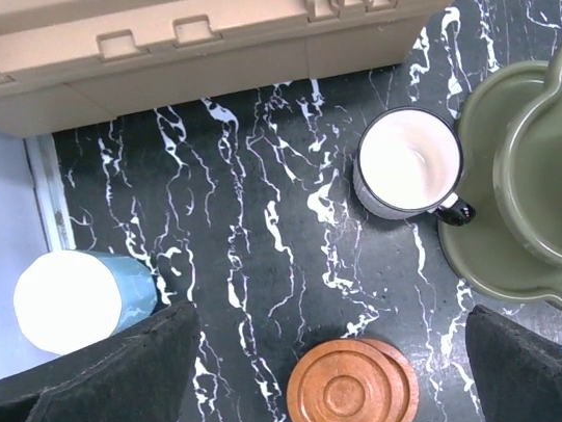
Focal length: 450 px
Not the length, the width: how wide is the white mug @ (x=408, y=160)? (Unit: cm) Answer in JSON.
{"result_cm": 9}
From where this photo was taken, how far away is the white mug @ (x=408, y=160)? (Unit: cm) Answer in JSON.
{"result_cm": 37}
